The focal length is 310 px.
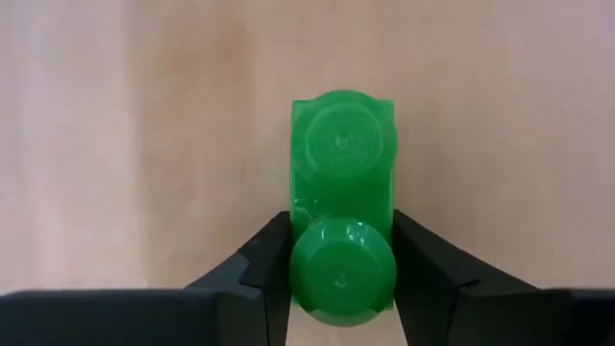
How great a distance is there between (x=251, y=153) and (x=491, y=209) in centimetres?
8.3

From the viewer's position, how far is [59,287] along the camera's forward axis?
0.116 metres

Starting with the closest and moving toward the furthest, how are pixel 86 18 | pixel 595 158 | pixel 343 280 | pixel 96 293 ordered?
1. pixel 96 293
2. pixel 343 280
3. pixel 595 158
4. pixel 86 18

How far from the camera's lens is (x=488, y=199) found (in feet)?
0.332

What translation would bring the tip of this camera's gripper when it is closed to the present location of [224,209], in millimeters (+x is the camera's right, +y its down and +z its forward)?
(-41, -7, 1)

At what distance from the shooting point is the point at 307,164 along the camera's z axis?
8.1cm

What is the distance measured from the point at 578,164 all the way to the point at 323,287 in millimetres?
92

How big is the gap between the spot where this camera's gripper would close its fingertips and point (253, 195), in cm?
3.2

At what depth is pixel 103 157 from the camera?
117 millimetres

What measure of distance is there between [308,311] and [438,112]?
0.246 ft

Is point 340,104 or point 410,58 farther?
point 410,58

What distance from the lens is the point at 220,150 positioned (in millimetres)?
112

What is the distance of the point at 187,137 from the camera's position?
113mm

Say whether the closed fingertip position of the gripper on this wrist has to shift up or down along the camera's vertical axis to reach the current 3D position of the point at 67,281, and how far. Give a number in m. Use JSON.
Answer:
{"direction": "down", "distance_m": 0.020}

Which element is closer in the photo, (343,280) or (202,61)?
(343,280)

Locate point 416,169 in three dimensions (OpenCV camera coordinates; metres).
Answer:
(0.036, -0.002, 0.104)

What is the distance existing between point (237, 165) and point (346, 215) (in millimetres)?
46

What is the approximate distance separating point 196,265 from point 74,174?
60 millimetres

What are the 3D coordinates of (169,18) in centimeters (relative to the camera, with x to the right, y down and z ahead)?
(-5.3, -5.9, 11.6)

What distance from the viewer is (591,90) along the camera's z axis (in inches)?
3.90

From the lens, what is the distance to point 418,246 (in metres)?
0.077

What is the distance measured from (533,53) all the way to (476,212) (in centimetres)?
5.6

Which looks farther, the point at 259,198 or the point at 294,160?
the point at 259,198

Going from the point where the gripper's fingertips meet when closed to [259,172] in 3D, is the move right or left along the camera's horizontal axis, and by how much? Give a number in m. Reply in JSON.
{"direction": "left", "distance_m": 0.028}

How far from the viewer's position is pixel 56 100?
120mm

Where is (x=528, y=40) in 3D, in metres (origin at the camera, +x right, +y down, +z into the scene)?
(0.072, -0.045, 0.102)

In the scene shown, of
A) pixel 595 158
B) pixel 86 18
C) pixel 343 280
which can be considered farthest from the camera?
pixel 86 18
